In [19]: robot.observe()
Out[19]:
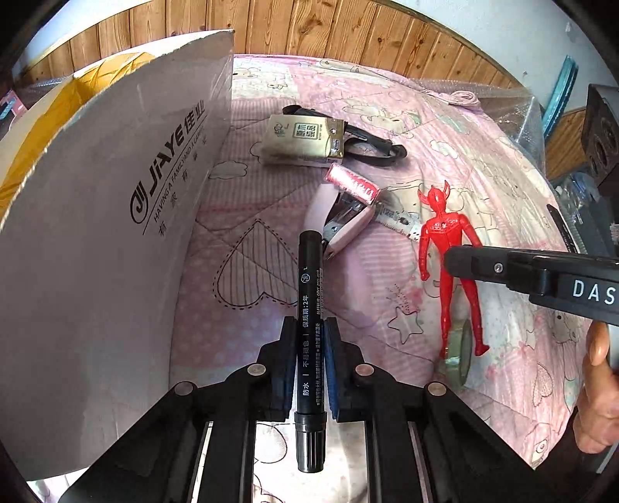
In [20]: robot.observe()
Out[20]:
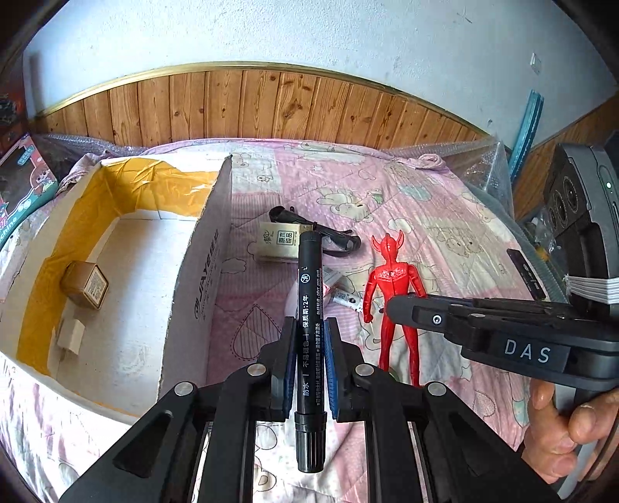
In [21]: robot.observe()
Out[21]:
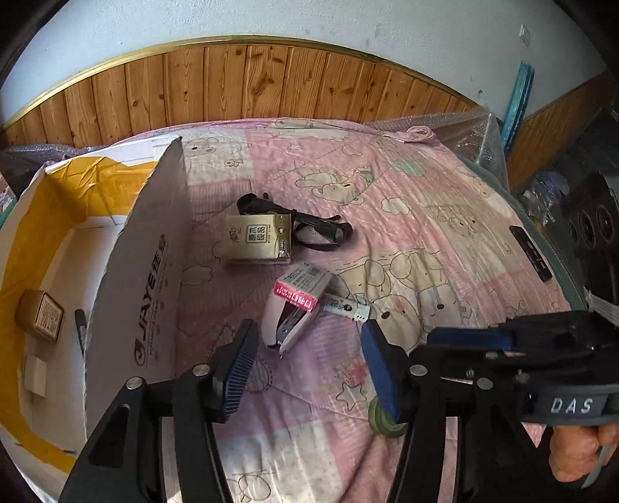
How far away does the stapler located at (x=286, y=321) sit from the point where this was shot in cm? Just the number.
20.4
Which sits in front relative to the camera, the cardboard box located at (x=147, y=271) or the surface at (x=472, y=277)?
cardboard box located at (x=147, y=271)
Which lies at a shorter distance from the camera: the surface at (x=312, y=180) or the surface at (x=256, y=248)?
surface at (x=256, y=248)
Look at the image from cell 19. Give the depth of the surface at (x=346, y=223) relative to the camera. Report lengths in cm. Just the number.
16.1
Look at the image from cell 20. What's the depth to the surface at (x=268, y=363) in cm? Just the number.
8.2
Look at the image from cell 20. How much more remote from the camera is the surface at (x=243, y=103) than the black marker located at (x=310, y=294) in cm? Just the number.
35.7
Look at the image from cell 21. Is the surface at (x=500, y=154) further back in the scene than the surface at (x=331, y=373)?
Yes.
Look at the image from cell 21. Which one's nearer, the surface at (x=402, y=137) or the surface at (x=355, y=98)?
surface at (x=355, y=98)
